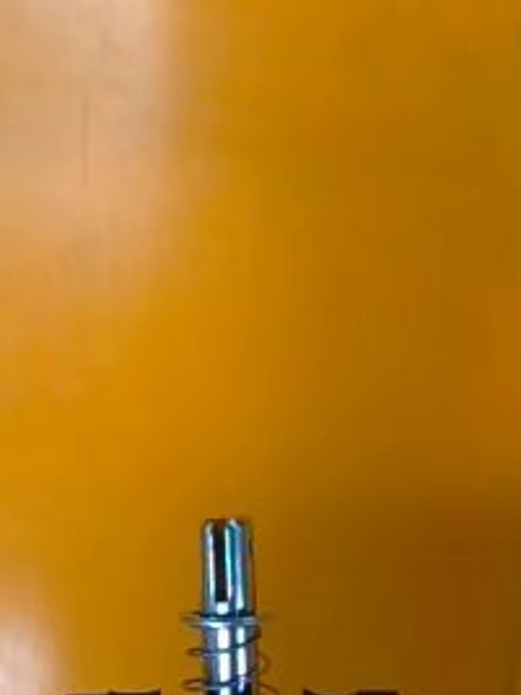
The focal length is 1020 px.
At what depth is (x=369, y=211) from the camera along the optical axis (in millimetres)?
182

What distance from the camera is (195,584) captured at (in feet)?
0.651

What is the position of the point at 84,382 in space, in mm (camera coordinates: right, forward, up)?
(-32, 188, -6)

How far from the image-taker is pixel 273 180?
0.180 m

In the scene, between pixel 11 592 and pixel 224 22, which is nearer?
pixel 224 22

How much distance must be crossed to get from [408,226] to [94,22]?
2.61 inches

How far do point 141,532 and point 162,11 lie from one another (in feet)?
0.314

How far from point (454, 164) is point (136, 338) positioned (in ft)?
0.214

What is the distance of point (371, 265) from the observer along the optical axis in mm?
185

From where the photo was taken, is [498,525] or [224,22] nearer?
[224,22]

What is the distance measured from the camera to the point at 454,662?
205 mm

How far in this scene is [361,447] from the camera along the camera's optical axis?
0.633ft

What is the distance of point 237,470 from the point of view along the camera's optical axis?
193 millimetres

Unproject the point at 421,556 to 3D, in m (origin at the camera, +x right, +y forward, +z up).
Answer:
(0.030, 0.199, -0.039)

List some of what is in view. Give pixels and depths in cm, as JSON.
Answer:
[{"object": "yellow bin", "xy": [162, 89], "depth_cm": 17.5}]

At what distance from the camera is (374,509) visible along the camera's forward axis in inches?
7.72

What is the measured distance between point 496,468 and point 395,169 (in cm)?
5.9
